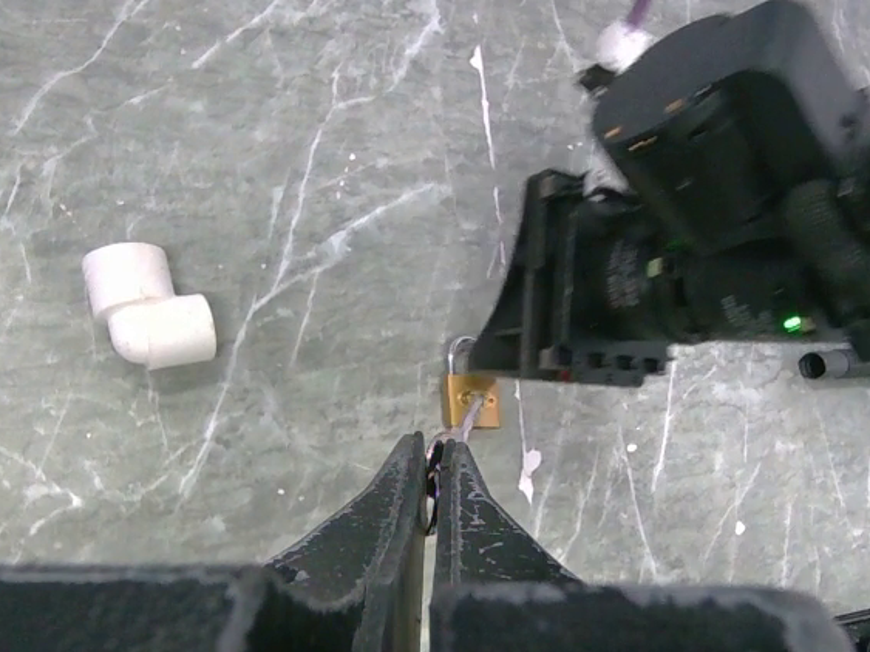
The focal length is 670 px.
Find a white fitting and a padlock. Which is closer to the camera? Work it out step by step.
White fitting: pixel (161, 323), depth: about 31.1 cm
Padlock: pixel (465, 385), depth: about 40.2 cm
Comparison: 31.1 < 40.2
Answer: white fitting
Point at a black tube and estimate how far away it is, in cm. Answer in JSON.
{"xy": [835, 363], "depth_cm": 53.3}
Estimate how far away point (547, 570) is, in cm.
7.8
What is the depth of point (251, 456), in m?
0.346
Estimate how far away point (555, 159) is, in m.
0.488
